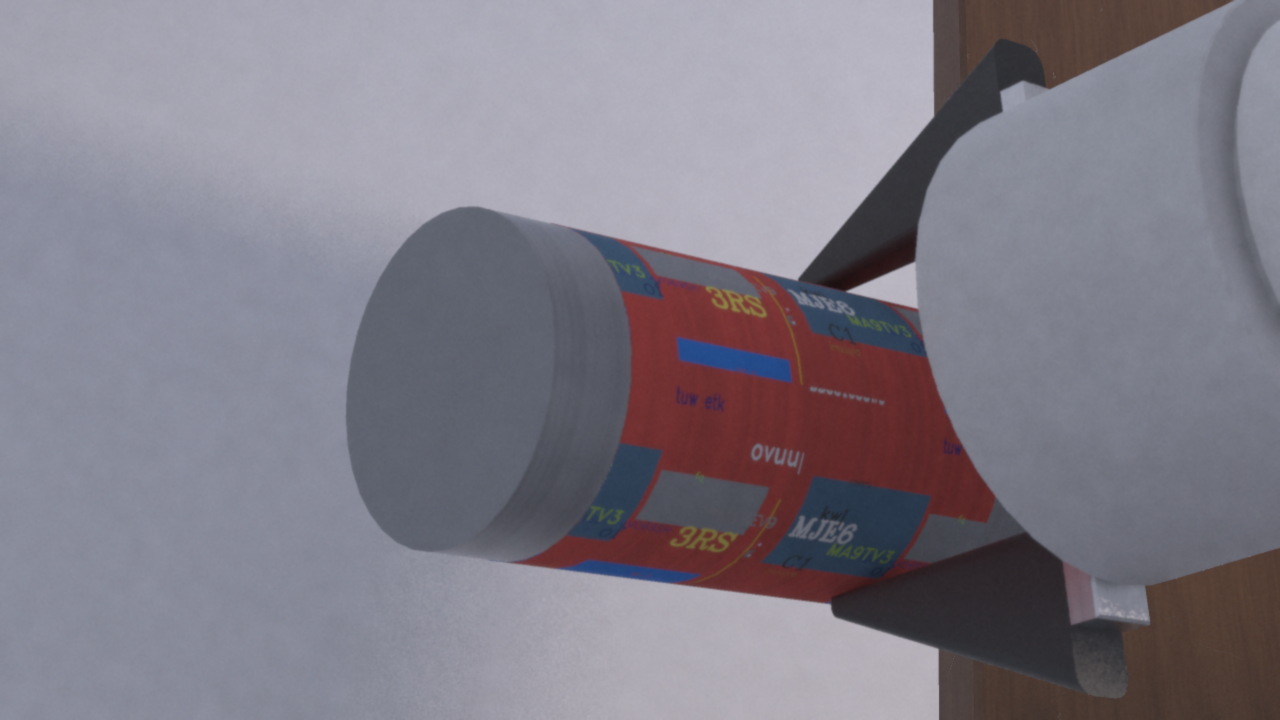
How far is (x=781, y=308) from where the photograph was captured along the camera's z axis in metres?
0.44

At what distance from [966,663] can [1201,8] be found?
1.319 feet

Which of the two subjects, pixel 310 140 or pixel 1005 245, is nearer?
pixel 1005 245

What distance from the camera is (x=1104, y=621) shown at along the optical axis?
16.25 inches

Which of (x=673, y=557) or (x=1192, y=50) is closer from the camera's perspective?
(x=1192, y=50)

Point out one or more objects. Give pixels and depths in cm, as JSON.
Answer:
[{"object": "bottle", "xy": [651, 416], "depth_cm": 40.9}]

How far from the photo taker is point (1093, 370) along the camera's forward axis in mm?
380

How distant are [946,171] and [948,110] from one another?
4.2cm

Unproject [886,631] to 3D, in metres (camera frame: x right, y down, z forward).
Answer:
(0.041, 0.045, 0.447)

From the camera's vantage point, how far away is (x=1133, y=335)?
37.4cm

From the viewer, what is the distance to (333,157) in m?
1.86

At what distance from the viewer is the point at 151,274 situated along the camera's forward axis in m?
1.72

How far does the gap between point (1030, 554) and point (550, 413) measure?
0.08 m

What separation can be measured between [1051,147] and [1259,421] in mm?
52

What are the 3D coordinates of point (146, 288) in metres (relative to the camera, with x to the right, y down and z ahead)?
(-0.315, -0.046, 1.707)

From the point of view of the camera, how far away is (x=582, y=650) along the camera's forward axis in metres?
1.59

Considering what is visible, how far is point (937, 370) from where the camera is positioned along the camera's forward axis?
0.40 metres

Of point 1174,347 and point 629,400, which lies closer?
point 1174,347
